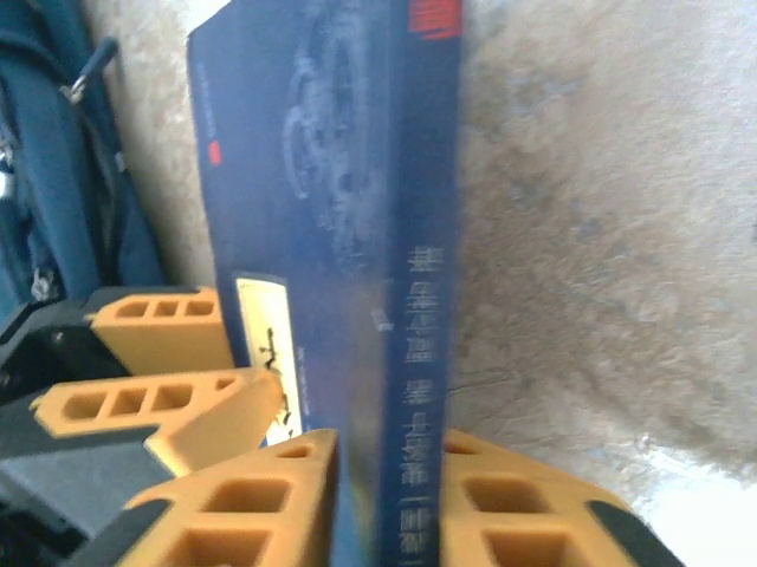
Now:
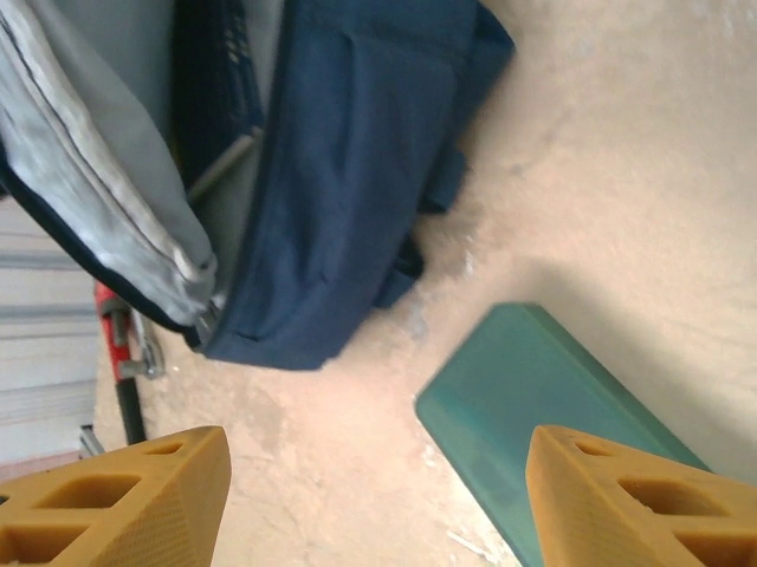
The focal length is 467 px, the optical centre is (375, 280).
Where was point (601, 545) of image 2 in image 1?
on the gripper
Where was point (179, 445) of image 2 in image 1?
on the gripper
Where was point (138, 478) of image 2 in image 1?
on the gripper
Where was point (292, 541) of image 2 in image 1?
out of view
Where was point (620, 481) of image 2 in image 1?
on the gripper
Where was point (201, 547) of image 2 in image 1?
on the gripper
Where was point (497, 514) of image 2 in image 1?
out of view
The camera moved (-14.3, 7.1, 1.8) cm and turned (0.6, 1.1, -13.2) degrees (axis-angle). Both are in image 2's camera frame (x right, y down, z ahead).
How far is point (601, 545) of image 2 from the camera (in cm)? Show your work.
In image 1: it moves with the camera, so can't triangulate
Depth ~ 6.5 cm
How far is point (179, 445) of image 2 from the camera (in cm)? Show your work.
In image 1: it moves with the camera, so can't triangulate
Depth ~ 8.1 cm
